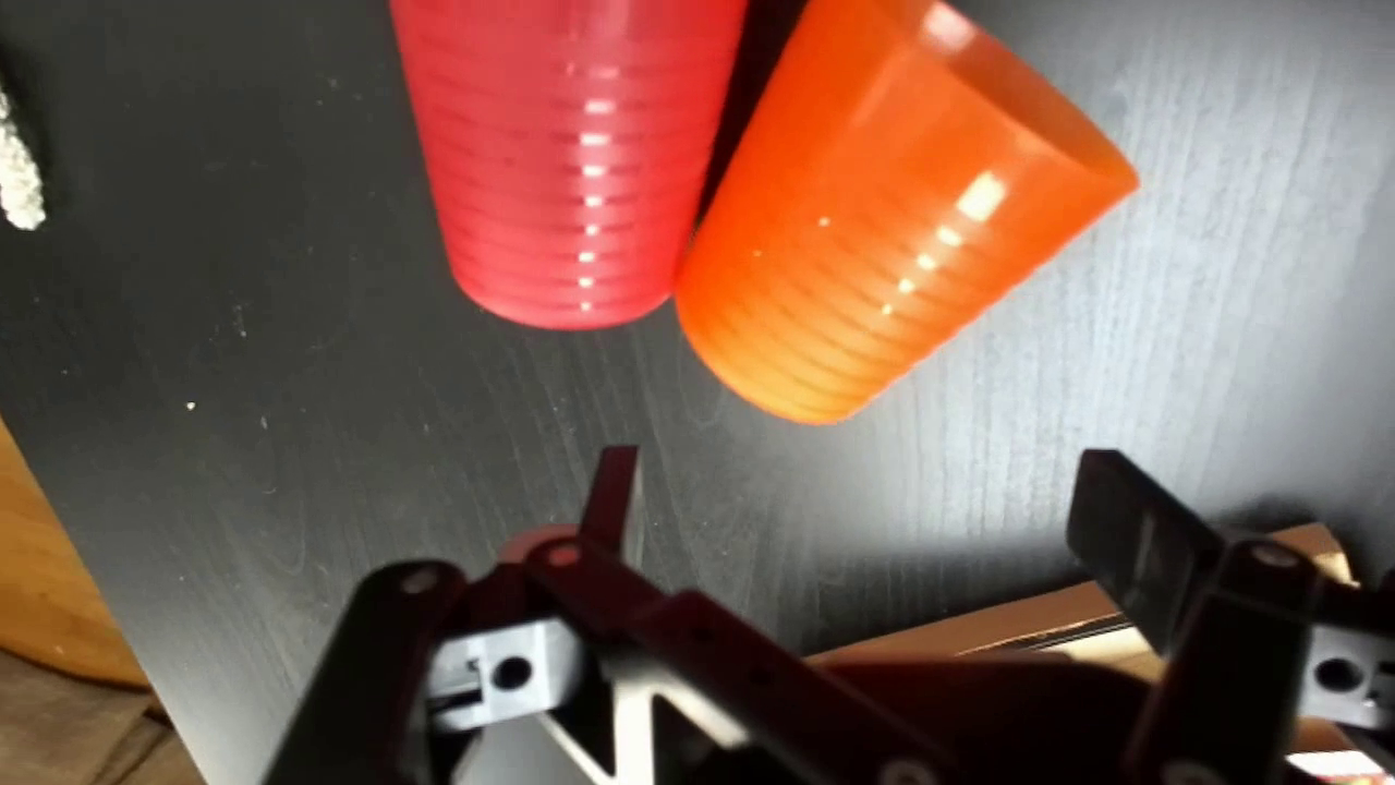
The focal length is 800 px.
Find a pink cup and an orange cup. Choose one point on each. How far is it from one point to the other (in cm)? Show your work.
Pink cup: pixel (572, 162), depth ≈ 15.9 cm
Orange cup: pixel (872, 228), depth ≈ 14.9 cm
Difference across the image ≈ 6.0 cm
Depth difference = 15.9 - 14.9 = 1.0 cm
Straight-line distance = √(difference across the image² + depth difference²) = √(6.0² + 1.0²) = 6.1 cm
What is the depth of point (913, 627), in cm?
28.3
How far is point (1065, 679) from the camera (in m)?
0.093
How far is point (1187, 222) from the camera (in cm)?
20.7
